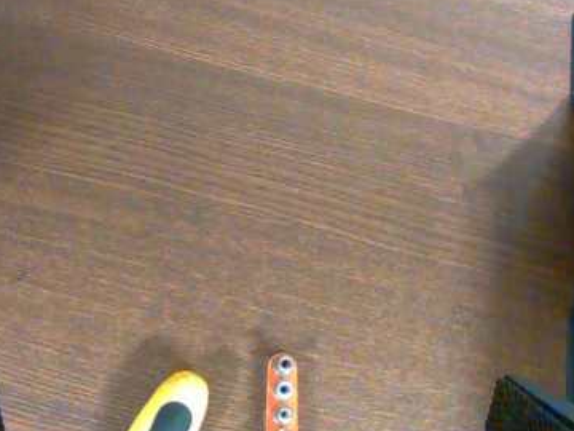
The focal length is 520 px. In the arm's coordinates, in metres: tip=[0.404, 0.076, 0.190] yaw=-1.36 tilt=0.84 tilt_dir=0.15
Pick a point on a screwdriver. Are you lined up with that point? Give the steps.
Screwdriver: pixel (163, 430)
Going straight down, the gripper lands at: (220, 421)
Error right in the image ≈ -0.028 m
Error up in the image ≈ -0.004 m
Image right, in the arm's axes = (cos(yaw), sin(yaw)) = (cos(-1.36), sin(-1.36)) = (0.209, -0.978)
Image up, in the arm's axes = (-sin(yaw), cos(yaw)) = (0.978, 0.209)
Move = error right · image right + error up · image up = -0.028 · (0.209, -0.978) + (-0.004) · (0.978, 0.209) = (-0.010, 0.027) m
Target = tip + move = (0.404, 0.076) + (-0.010, 0.027) = (0.394, 0.103) m
Distance to move = √((-0.010)² + 0.027²) = 0.029 m
Lined up (within 0.02 m)? 0.029 ≥ 0.02, so no
